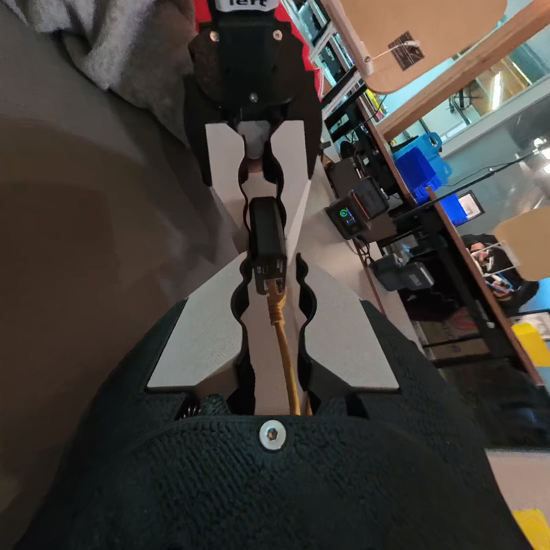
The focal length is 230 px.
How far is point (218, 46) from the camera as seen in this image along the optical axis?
147 millimetres

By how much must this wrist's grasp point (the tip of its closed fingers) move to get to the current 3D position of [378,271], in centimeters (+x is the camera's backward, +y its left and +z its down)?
(-34.0, -22.2, 0.6)

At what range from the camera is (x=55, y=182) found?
0.13 meters

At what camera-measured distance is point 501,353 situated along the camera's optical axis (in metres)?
1.25

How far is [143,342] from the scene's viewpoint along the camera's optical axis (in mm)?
77

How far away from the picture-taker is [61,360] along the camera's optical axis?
0.348ft

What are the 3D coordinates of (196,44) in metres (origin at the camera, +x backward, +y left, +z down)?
(-0.146, 0.050, -0.146)

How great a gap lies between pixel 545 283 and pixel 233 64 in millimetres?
4004

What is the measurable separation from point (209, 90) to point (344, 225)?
33.5 cm

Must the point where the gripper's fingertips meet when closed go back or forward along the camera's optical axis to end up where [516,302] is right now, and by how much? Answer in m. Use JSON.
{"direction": "forward", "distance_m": 1.549}

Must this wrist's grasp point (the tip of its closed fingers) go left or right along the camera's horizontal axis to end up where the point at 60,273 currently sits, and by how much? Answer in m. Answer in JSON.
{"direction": "left", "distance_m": 0.110}

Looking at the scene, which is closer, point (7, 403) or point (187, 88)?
point (7, 403)

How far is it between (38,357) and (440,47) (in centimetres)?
69.7

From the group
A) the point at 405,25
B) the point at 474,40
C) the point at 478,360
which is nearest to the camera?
the point at 474,40

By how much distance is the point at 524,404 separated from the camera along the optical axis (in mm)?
2727

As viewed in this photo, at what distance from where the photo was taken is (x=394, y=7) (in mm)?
456

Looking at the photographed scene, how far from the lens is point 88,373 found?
0.364 feet

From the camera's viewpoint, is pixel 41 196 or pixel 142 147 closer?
pixel 41 196

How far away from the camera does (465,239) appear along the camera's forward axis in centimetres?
187.7

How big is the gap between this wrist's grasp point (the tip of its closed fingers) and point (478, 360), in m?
2.04

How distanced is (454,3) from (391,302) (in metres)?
0.56

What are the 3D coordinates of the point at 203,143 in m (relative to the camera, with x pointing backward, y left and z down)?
(-0.155, 0.048, -0.088)

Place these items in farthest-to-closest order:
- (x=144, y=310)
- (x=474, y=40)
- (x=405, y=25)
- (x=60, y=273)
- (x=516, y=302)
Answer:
1. (x=516, y=302)
2. (x=405, y=25)
3. (x=474, y=40)
4. (x=144, y=310)
5. (x=60, y=273)

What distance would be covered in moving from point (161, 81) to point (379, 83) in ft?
1.55

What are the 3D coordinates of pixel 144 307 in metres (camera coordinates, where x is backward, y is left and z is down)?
(-0.140, 0.080, 0.020)

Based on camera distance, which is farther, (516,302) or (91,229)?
(516,302)

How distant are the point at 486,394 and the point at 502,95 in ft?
12.79
